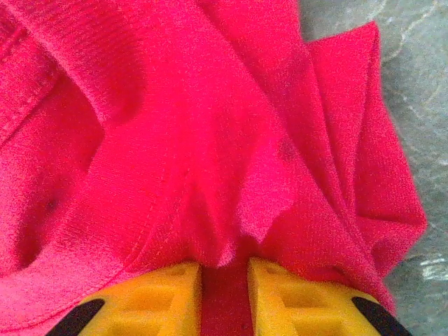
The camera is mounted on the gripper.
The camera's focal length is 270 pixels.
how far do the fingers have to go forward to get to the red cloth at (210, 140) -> 0.006m
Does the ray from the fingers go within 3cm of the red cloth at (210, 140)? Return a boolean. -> false
